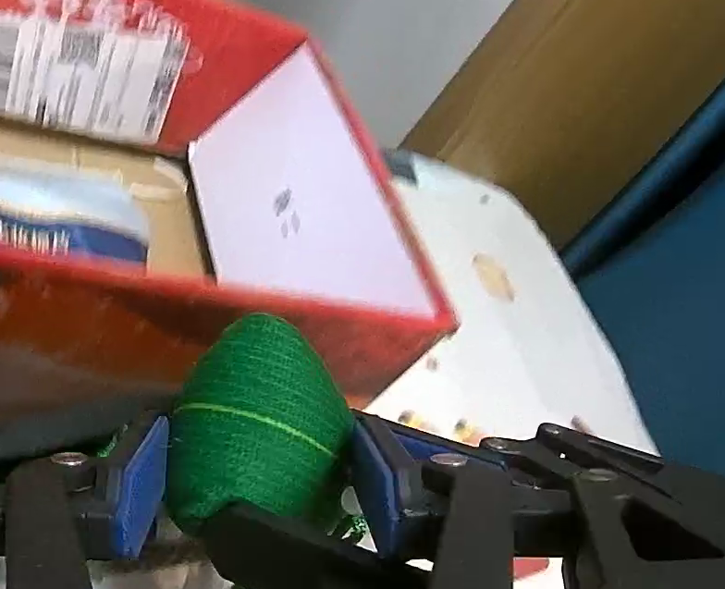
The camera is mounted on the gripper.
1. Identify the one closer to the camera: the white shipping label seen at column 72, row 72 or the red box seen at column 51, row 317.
red box
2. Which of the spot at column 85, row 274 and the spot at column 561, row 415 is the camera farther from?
spot at column 561, row 415
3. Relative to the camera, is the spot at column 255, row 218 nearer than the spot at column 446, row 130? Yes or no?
yes
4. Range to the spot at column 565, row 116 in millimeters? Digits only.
742
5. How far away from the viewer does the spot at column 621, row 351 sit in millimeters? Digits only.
669
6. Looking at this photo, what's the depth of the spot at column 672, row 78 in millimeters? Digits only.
743
